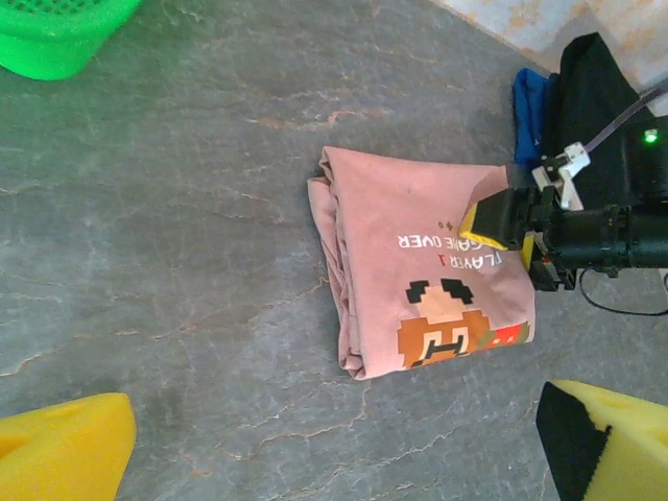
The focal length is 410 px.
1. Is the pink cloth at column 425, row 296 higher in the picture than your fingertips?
yes
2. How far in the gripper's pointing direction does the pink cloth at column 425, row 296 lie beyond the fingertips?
about 25.4 cm
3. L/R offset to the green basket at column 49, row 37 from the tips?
left: 16.1 cm
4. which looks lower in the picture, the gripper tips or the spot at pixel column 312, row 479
the spot at pixel column 312, row 479
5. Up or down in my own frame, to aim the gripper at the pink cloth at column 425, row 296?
down
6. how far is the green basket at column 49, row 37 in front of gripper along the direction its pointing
about 18.6 cm
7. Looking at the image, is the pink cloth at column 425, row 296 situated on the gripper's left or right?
right
